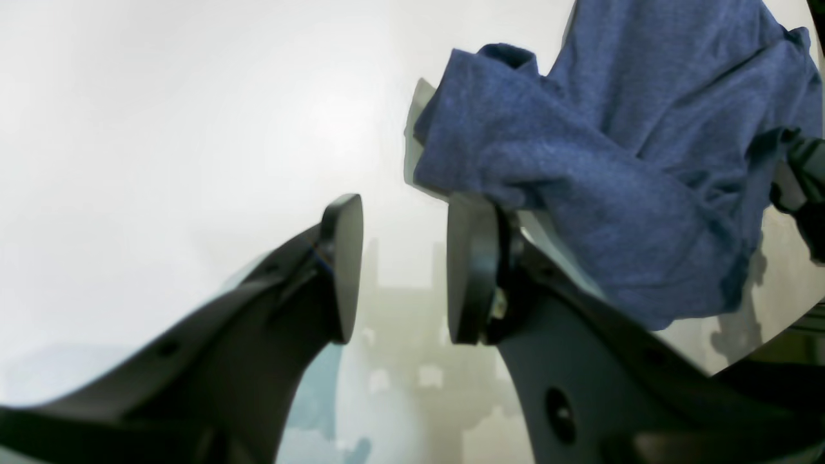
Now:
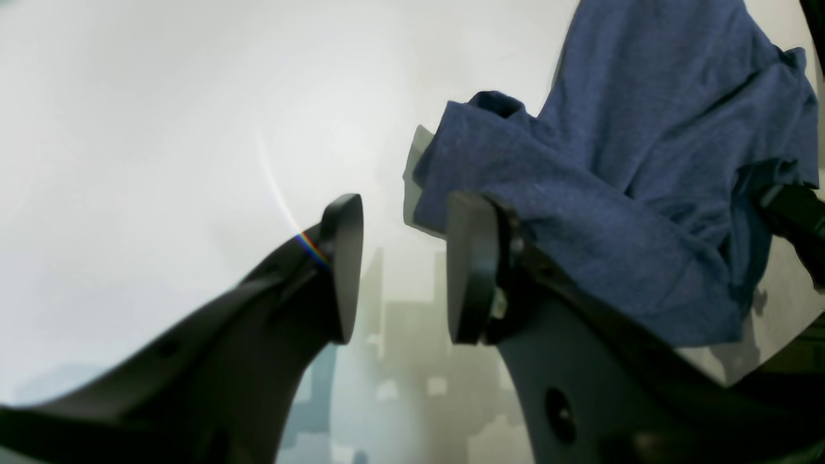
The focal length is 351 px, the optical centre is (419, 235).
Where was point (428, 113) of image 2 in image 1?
[432, 65]
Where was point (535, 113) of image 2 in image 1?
[545, 71]
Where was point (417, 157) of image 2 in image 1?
[419, 112]
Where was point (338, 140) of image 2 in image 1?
[334, 89]
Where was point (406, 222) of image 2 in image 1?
[406, 180]
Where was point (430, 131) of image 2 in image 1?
[433, 85]
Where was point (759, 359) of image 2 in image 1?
[762, 336]
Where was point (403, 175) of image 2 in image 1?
[404, 131]
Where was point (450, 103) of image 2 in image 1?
[454, 51]
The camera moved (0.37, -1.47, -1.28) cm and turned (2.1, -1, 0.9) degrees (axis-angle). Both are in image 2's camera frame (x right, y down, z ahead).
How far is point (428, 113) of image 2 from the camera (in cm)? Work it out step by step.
Match in image 1: (432, 65)
Lens distortion: small
Corrected for the turn = (432, 65) rotated by (-2.1, 1, -0.9) degrees = (435, 80)
Parallax in y = 80 - 113 = -33 px
Pixels from centre = 80 - 235 = -155 px
Depth = (focal length · move down - pixels from centre · move ahead) / parallax = (351 · (-1.47) - (-155) · (-1.28)) / (-33) = (-515.97 - 198.4) / (-33) = -714.37 / (-33) = 21.6 cm
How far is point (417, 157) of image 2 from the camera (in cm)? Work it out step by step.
Match in image 1: (419, 112)
Lens distortion: small
Corrected for the turn = (419, 112) rotated by (-2.1, 1, -0.9) degrees = (423, 126)
Parallax in y = 126 - 157 = -31 px
Pixels from centre = 126 - 235 = -109 px
Depth = (focal length · move down - pixels from centre · move ahead) / parallax = (351 · (-1.47) - (-109) · (-1.28)) / (-31) = (-515.97 - 139.52) / (-31) = -655.49 / (-31) = 21.1 cm
